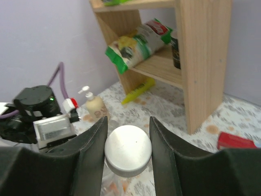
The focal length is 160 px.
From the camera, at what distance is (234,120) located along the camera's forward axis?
55.7 centimetres

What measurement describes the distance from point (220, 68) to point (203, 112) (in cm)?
15.2

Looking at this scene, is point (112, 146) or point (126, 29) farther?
point (126, 29)

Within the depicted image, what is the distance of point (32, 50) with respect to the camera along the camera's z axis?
2.271ft

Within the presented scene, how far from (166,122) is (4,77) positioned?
27.57 inches

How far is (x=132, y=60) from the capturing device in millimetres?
577

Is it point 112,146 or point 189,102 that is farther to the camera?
point 189,102

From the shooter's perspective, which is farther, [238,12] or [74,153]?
[238,12]

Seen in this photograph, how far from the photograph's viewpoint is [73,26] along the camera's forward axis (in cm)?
75.5

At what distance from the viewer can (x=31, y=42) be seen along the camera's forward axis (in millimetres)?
679

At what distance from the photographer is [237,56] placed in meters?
0.552

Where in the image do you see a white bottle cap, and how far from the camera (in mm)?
[128, 150], 123 mm

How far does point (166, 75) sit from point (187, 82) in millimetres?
90

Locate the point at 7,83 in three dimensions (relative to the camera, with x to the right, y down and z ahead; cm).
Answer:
(-53.0, -7.0, 68.4)

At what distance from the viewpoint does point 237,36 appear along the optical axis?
1.695 feet

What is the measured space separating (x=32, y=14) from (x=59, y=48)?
0.532 ft

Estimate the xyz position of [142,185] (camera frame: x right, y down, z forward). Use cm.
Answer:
(3.5, 25.8, 48.0)

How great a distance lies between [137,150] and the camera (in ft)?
0.403
